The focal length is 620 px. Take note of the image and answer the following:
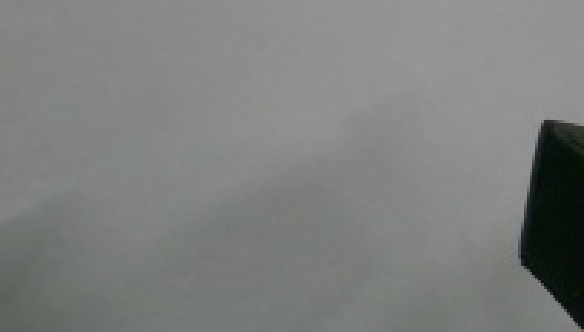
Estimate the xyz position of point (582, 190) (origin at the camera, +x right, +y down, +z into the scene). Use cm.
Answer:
(3.8, 0.3, 9.0)

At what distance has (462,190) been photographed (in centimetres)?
15.2

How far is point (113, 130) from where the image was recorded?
0.13m

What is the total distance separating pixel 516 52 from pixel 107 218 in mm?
116

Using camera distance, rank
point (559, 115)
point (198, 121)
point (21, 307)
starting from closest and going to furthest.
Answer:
point (21, 307), point (198, 121), point (559, 115)

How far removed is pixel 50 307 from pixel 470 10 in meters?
0.13

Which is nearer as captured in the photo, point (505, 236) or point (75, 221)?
point (75, 221)

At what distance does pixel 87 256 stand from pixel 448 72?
0.10 meters

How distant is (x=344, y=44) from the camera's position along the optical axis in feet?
0.52

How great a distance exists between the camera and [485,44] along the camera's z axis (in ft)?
0.56

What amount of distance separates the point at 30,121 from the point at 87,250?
3.1 centimetres

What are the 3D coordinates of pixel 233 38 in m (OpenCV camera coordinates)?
(-0.015, -0.031, 0.150)

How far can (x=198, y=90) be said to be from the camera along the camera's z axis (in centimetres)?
14.2

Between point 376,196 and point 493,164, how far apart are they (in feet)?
0.10

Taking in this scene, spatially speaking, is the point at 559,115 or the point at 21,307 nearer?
the point at 21,307

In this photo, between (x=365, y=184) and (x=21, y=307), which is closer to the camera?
(x=21, y=307)

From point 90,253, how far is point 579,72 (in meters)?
0.14

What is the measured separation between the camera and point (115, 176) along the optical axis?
0.13m

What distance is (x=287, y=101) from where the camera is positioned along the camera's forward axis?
148 mm

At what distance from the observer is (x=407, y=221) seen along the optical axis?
0.477ft

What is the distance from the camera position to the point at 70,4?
14.0 cm

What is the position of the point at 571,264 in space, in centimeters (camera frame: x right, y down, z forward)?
(3.8, 1.3, 9.4)

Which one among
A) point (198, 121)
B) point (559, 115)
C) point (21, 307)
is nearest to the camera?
point (21, 307)
